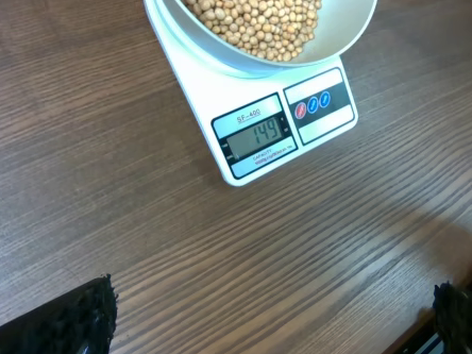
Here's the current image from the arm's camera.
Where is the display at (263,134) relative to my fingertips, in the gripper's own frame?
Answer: left by 0.7 in, down by 1.1 in and forward by 8.5 in
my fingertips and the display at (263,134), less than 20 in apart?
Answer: yep
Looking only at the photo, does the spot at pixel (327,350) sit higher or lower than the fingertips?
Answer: lower
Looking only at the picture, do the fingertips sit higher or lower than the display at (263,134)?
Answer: lower
